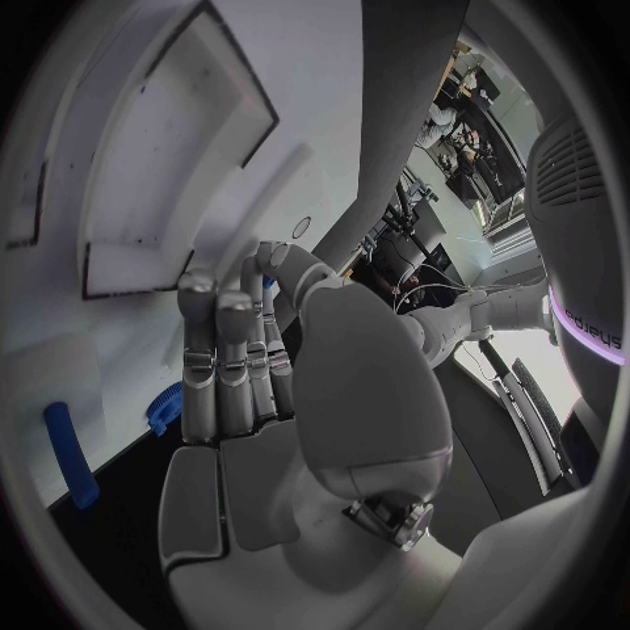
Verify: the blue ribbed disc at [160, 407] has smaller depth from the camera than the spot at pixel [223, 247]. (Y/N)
N
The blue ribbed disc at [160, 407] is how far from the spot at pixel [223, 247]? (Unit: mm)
168
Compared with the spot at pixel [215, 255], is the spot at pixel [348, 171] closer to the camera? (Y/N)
N
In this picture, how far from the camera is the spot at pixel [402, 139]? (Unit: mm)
188
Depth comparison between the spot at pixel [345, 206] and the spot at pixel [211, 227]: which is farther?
spot at pixel [345, 206]
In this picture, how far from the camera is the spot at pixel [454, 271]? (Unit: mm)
2469
